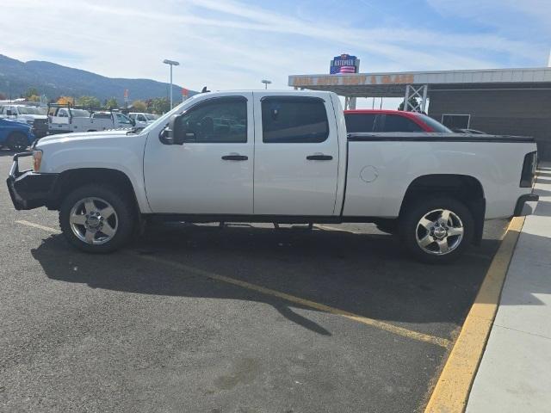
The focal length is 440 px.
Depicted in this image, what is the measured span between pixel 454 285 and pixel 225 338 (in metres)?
2.69

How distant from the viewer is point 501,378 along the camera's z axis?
2910 mm

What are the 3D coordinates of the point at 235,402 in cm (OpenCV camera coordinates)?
(-24, 118, 266)

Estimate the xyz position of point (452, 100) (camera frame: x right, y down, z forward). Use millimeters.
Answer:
(9305, -5592, 23219)

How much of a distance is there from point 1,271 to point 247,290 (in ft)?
8.47

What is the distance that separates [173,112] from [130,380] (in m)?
3.26

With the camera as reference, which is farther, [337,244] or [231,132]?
[337,244]

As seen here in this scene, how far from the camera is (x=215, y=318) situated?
12.3 ft

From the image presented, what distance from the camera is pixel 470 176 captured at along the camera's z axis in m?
5.18

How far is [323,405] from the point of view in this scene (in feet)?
8.70

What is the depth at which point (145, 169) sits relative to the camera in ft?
16.6

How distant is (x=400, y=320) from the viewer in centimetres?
385

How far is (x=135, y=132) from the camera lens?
5543mm

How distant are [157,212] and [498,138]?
4092mm

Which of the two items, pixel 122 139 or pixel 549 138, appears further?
pixel 549 138

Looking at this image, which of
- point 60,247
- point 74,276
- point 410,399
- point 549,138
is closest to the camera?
point 410,399

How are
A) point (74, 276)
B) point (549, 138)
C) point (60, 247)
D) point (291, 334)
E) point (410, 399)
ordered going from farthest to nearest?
1. point (549, 138)
2. point (60, 247)
3. point (74, 276)
4. point (291, 334)
5. point (410, 399)

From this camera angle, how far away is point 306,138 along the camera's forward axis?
5082 millimetres

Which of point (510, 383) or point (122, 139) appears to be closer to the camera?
point (510, 383)

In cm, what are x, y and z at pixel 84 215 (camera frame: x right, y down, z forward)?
(-227, 11, 526)

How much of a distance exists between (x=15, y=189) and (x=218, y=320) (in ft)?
10.7

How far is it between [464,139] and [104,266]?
4.33 m

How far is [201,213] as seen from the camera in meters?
5.25
